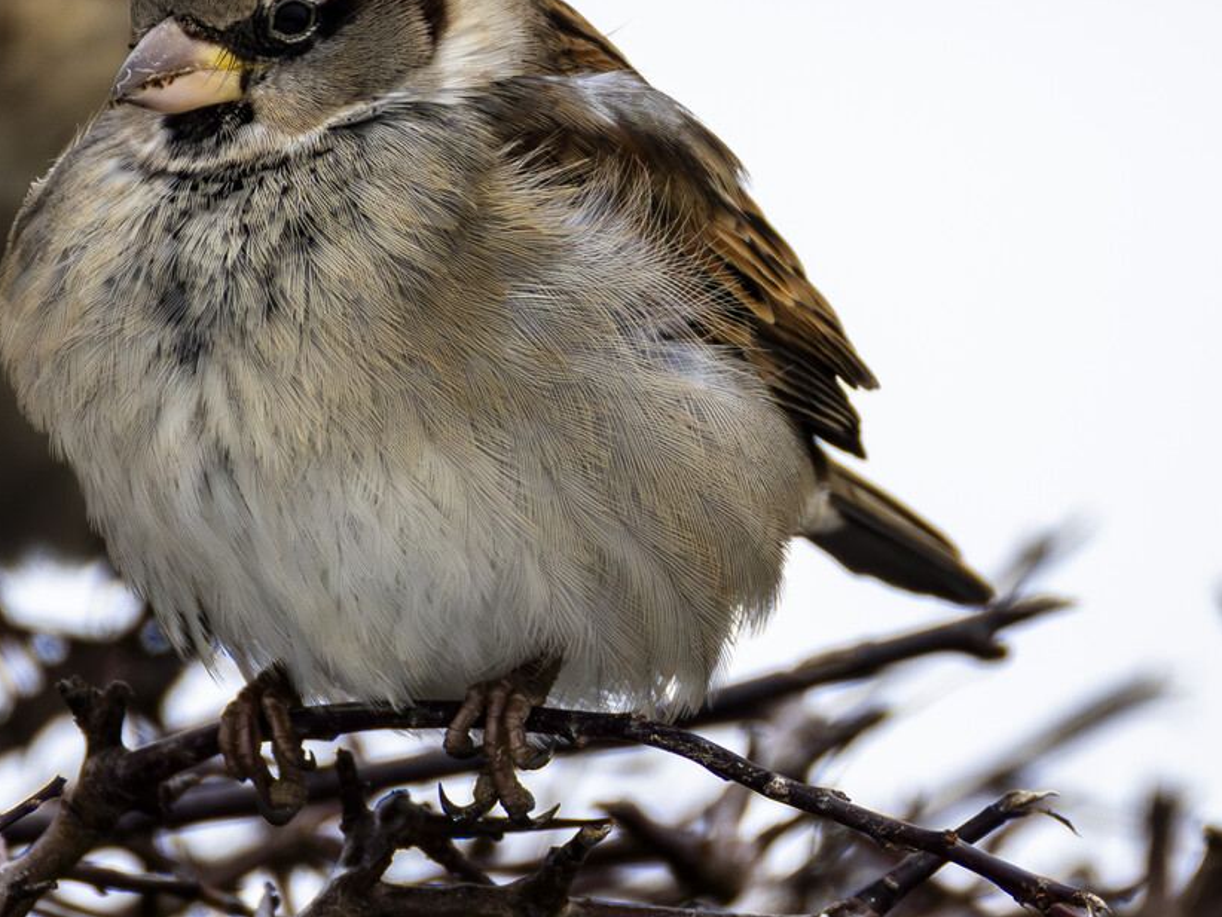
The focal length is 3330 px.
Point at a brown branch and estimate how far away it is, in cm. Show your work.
Position in the image: (720, 706)
Edge pixels: (174, 822), (1066, 604)
Size in pixels = sqrt((1066 - 174)^2 + (822 - 604)^2) = 918 px
Physical size: about 9.5 cm
Distance = focal length * physical size / size in pixels = 3330 * 9.5 / 918 = 34.5 cm
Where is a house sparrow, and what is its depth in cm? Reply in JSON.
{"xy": [428, 329], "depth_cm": 35.5}
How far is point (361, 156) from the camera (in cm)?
37.1
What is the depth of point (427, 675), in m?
0.365
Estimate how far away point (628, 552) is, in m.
0.360
